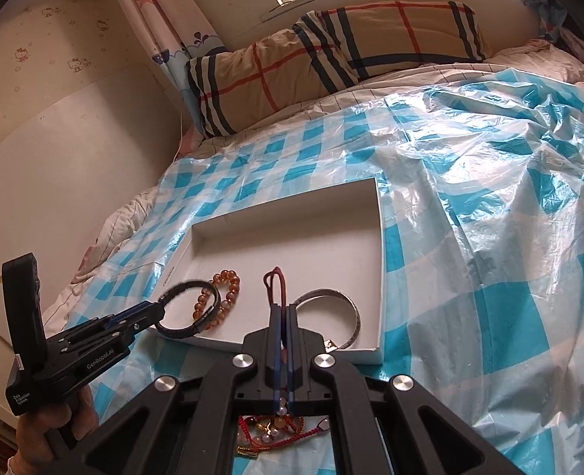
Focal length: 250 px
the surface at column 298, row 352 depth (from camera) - 8.4 centimeters.
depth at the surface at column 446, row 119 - 35.5 centimeters.
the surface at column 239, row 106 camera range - 83.3 centimeters.
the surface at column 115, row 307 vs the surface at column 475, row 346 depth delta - 25.0 centimeters.
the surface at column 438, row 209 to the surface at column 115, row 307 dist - 51.1 centimeters.
